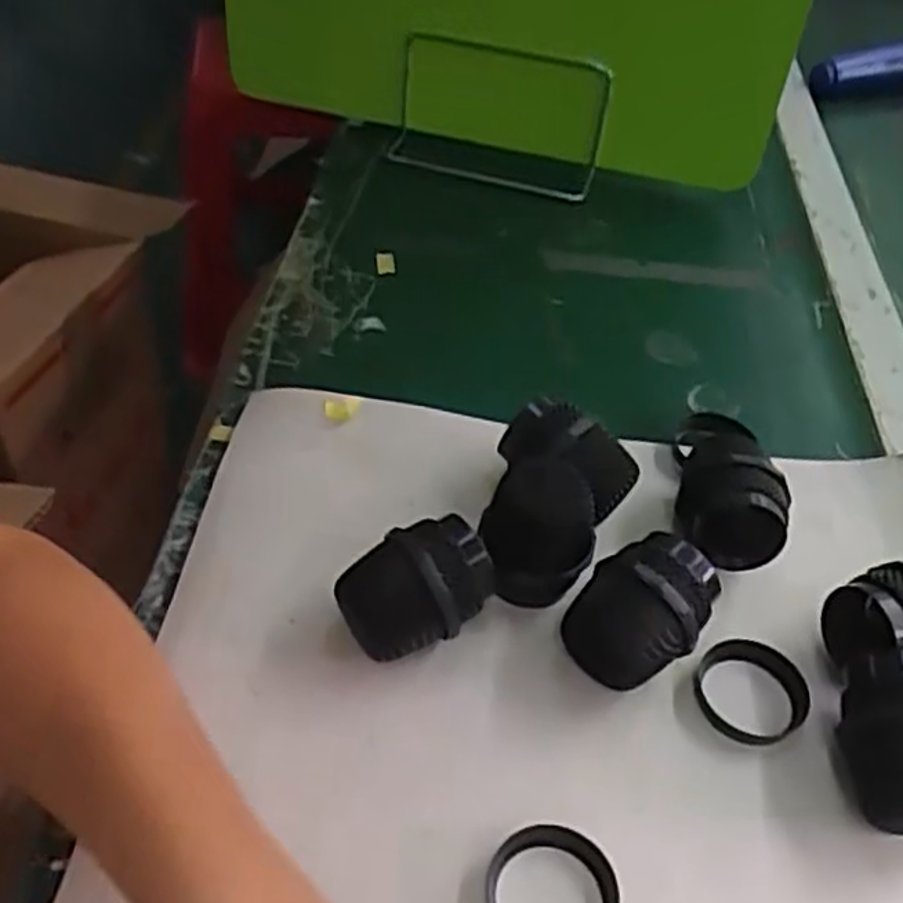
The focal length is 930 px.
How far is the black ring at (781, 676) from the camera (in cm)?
37.8
